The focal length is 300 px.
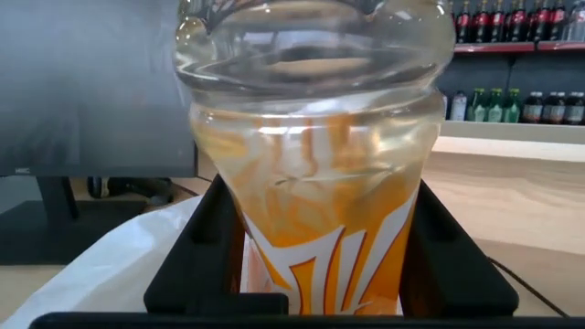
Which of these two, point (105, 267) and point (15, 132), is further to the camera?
point (15, 132)

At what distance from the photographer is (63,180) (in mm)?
470

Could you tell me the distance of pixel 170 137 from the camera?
420 mm

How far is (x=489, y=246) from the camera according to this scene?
0.434 meters

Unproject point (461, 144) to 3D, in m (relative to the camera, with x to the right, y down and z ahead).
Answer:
(0.192, -0.023, 0.331)

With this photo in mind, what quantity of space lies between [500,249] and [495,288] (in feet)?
1.491

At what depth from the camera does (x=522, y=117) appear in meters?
1.459

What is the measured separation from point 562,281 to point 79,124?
2.216ft

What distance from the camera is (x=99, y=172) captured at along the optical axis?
434 millimetres

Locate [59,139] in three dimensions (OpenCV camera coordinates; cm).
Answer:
(-33.5, -3.8, 43.1)

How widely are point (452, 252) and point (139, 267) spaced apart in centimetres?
17.5

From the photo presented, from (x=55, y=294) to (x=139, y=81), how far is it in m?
0.339

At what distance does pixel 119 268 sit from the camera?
0.555 ft

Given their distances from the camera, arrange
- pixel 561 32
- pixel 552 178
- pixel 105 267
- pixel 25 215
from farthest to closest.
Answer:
pixel 561 32, pixel 25 215, pixel 552 178, pixel 105 267

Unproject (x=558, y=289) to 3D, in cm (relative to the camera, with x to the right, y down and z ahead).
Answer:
(32.0, 14.7, 34.9)

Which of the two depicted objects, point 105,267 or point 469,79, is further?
point 469,79

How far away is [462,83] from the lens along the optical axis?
1655 millimetres

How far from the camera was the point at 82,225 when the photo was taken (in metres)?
0.484

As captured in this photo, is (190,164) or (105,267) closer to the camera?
(105,267)

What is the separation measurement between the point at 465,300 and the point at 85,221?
1.889 ft

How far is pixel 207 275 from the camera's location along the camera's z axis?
0.231 feet

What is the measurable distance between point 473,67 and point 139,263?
6.238 ft

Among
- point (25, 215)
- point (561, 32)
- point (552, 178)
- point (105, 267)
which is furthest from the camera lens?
point (561, 32)
